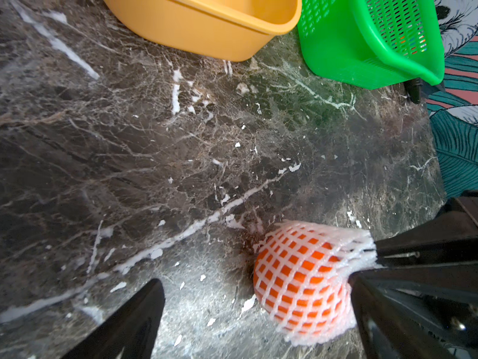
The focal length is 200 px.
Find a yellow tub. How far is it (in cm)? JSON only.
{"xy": [221, 29], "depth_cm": 15.0}
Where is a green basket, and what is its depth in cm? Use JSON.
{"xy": [371, 44], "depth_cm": 19.0}
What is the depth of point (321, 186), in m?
0.26
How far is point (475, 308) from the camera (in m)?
0.12
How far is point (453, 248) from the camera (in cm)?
13.3
